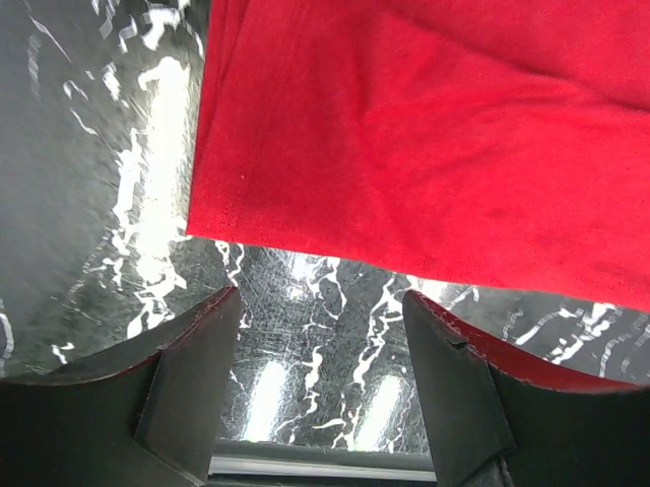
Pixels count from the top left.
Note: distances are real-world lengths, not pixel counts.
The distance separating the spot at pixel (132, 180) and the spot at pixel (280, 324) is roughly 12 centimeters.
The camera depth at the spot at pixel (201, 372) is 10 centimeters.
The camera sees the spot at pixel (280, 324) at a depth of 25 centimeters.
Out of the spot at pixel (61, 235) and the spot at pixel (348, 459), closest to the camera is the spot at pixel (61, 235).
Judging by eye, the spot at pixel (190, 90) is 19 centimeters from the camera.
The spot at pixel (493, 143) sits 21 centimeters from the camera.
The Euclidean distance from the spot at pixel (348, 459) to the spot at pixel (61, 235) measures 25 centimeters.
